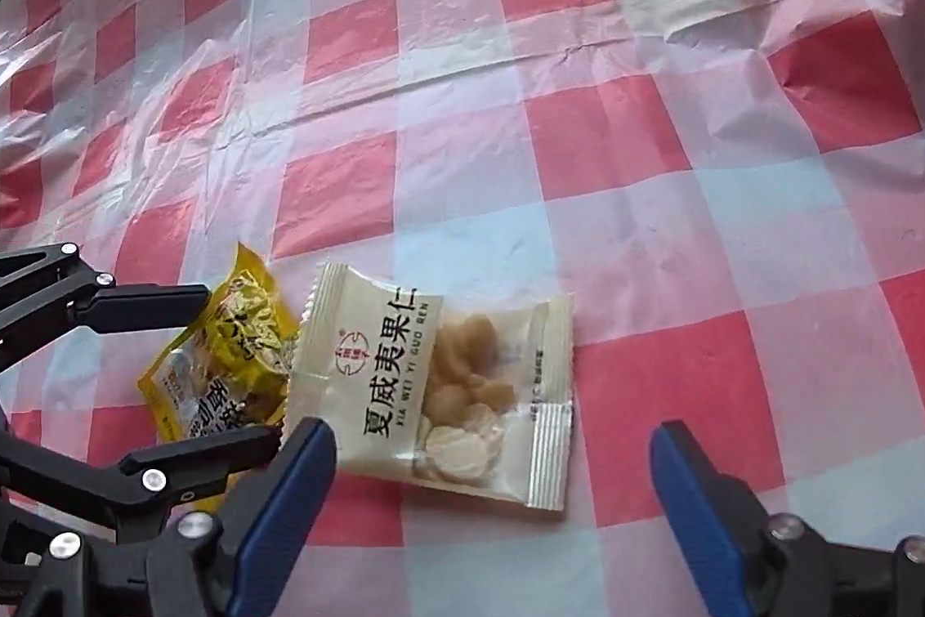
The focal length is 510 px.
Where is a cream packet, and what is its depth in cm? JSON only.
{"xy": [429, 390], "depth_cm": 14.3}
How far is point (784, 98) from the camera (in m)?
0.17
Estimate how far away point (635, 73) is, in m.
0.19
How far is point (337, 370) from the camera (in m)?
0.14
